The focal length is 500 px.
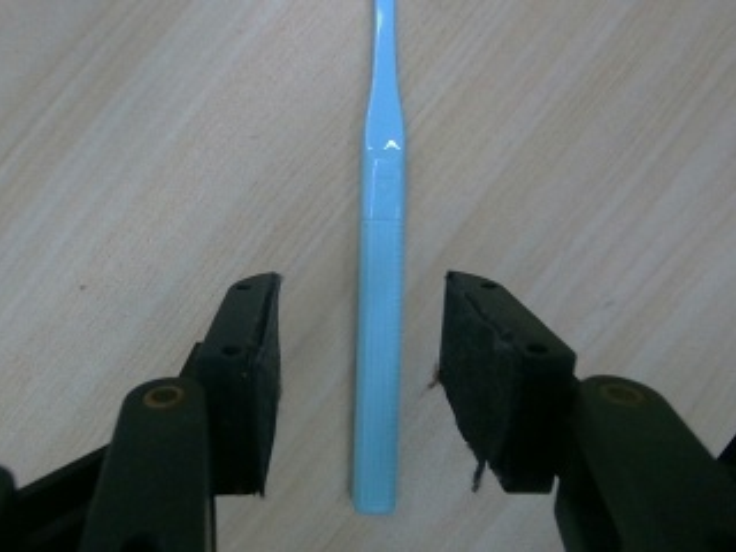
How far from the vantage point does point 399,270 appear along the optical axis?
5.66 inches

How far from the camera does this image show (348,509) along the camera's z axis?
14.9 centimetres

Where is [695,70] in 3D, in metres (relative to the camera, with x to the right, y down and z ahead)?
(0.100, -0.063, 0.161)

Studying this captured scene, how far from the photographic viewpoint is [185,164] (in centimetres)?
14.0

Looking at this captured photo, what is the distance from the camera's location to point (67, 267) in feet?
0.45

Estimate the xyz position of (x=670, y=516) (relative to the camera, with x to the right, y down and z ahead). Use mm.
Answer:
(30, 24, 52)

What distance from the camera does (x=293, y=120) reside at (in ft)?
0.47

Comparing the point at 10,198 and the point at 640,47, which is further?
the point at 640,47

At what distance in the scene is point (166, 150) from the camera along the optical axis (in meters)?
0.14

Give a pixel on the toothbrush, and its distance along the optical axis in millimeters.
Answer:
(380, 300), 143 millimeters

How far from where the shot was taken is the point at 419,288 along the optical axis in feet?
0.49

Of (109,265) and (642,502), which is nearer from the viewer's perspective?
(642,502)

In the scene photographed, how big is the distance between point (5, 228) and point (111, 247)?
0.03 m

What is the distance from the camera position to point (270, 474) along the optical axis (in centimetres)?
14.6

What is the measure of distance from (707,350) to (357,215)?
0.382 feet

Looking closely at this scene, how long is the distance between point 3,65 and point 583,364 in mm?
192

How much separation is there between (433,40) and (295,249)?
2.92 inches
